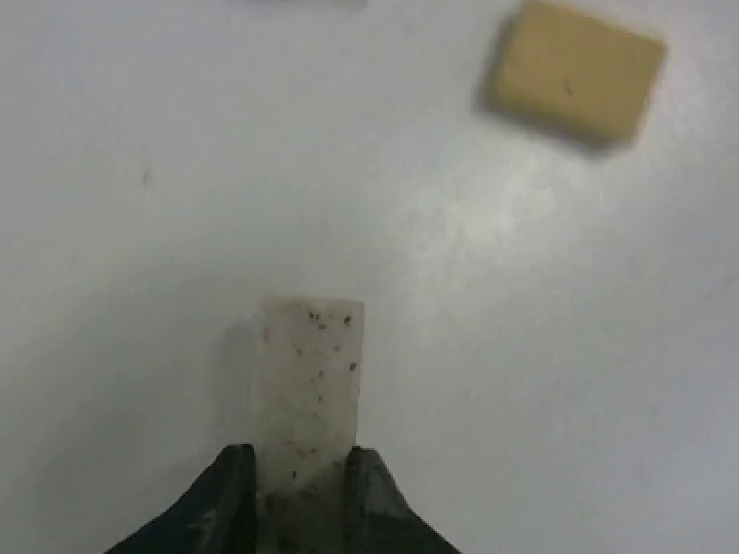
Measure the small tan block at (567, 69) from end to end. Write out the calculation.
Real size ≈ 3.3 cm
Opposite edges: (505, 47), (648, 98)
Size in the image = √((648 − 505)² + (98 − 47)²) = 152 px
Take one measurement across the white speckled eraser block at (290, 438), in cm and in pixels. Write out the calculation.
Real size ≈ 1.9 cm
Opposite edges: (255, 437), (355, 442)
Size in the image = √((355 − 255)² + (442 − 437)²) = 100 px
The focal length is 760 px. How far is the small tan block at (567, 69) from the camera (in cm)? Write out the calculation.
Distance = focal length × real size / size in the image = 760 × 3.3 / 152 = 16.5 cm
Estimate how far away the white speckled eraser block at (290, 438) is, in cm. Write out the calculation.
Distance = focal length × real size / size in the image = 760 × 1.9 / 100 = 14.4 cm
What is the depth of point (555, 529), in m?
0.180
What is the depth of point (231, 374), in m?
0.177
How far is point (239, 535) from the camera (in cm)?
11.0
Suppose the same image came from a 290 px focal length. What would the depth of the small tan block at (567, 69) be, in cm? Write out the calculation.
Distance = focal length × real size / size in the image = 290 × 3.3 / 152 = 6.3 cm
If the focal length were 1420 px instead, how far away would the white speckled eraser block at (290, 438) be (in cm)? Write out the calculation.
Distance = focal length × real size / size in the image = 1420 × 1.9 / 100 = 27.0 cm
